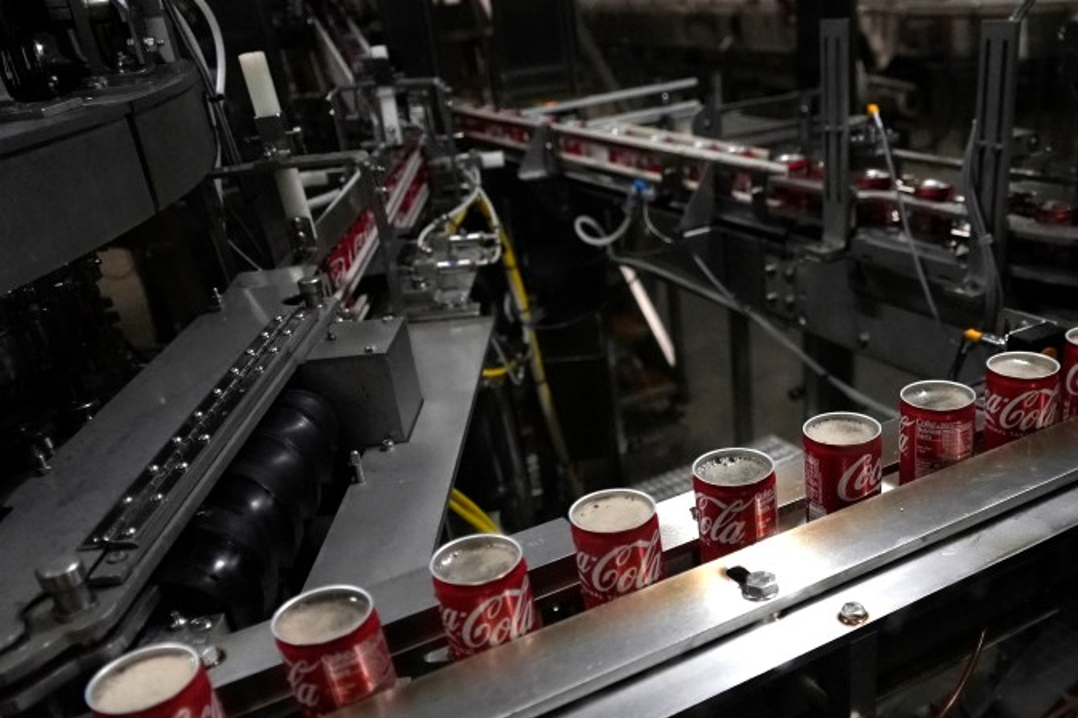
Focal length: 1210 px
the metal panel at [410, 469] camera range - 113 centimeters
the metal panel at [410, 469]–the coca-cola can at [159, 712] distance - 51 centimeters
